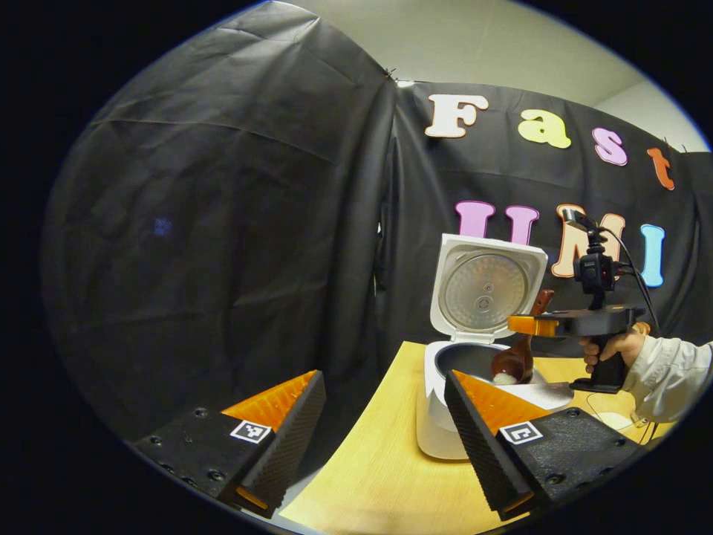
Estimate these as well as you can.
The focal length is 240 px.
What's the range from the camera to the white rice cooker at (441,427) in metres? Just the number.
0.236
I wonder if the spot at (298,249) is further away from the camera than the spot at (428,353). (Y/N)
Y
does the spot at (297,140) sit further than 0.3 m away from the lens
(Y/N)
Y
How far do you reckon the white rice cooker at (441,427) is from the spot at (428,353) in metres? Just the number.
0.189
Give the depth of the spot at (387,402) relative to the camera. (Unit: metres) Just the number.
0.438
